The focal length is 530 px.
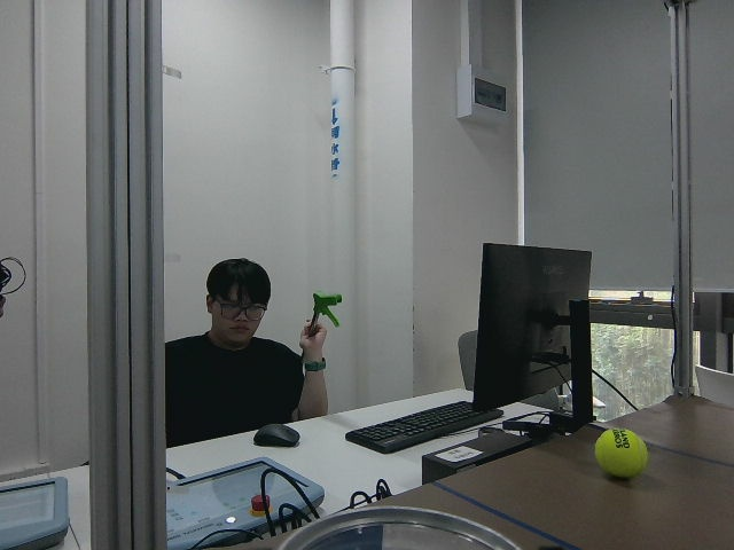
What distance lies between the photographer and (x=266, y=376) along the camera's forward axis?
64.28 inches

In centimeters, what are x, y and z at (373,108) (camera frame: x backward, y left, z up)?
(-267.7, -3.2, 85.1)

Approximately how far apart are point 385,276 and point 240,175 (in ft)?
2.88

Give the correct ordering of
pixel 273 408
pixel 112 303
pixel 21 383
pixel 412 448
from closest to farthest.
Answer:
1. pixel 112 303
2. pixel 412 448
3. pixel 273 408
4. pixel 21 383

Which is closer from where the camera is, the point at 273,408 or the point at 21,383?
the point at 273,408

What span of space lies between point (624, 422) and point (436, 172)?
1.75 m

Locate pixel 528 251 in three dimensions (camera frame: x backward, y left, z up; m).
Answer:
(-1.097, -0.332, 0.053)

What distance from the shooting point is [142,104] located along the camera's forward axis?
0.50 m

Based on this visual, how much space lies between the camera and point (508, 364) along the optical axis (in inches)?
41.74

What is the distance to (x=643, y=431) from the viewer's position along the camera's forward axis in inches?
38.13

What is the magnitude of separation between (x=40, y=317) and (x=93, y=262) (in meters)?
1.94

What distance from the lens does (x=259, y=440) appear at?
1.23 metres

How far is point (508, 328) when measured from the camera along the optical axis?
105.1 cm

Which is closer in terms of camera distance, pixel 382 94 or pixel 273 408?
pixel 273 408

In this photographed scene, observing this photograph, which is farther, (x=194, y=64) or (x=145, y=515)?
(x=194, y=64)

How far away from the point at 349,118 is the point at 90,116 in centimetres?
236.1

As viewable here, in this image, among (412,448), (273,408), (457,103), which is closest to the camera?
(412,448)

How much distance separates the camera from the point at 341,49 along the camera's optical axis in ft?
9.00

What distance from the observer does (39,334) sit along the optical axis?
2.10 m

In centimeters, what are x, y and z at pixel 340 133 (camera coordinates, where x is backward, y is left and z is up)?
(-273.7, 13.8, 74.0)

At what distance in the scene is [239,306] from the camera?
1556 millimetres

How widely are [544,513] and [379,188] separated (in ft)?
6.93

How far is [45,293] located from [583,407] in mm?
2010
